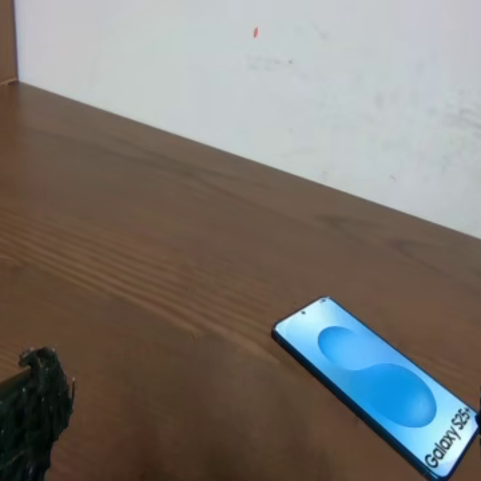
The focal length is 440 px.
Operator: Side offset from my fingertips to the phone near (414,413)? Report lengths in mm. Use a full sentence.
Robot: The arm's lateral step to align the jaws with the phone near (414,413) is 98 millimeters to the right.
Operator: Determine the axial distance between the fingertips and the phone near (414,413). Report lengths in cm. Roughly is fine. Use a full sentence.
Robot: In the gripper's forward direction, the gap from the tips to the phone near (414,413) measures 15 centimeters.
